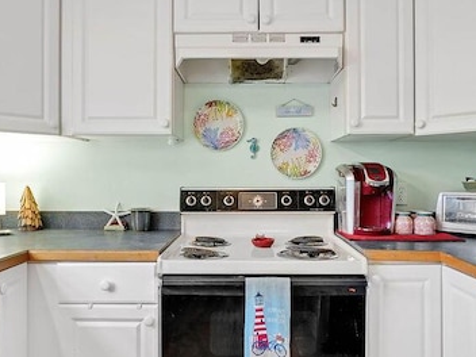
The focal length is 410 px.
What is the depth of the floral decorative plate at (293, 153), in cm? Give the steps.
Endpoints: (270, 153), (323, 153)
Actual size ~ 28.8 cm
Size in the image = 323 - 270 = 53 px
Depth = focal length * actual size / size in the image = 410 * 28.8 / 53 = 222.8 cm
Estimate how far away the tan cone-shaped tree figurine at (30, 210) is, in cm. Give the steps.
Endpoints: (27, 185), (31, 230)
Actual size ~ 23.3 cm
Size in the image = sqrt((31 - 27)**2 + (230 - 185)**2) = 45 px
Depth = focal length * actual size / size in the image = 410 * 23.3 / 45 = 212.3 cm
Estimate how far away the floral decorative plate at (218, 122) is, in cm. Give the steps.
Endpoints: (192, 125), (244, 125)
Actual size ~ 28.0 cm
Size in the image = 244 - 192 = 52 px
Depth = focal length * actual size / size in the image = 410 * 28.0 / 52 = 220.8 cm
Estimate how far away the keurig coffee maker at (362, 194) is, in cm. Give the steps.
Endpoints: (366, 162), (366, 234)
Actual size ~ 33.3 cm
Size in the image = 234 - 162 = 72 px
Depth = focal length * actual size / size in the image = 410 * 33.3 / 72 = 189.6 cm
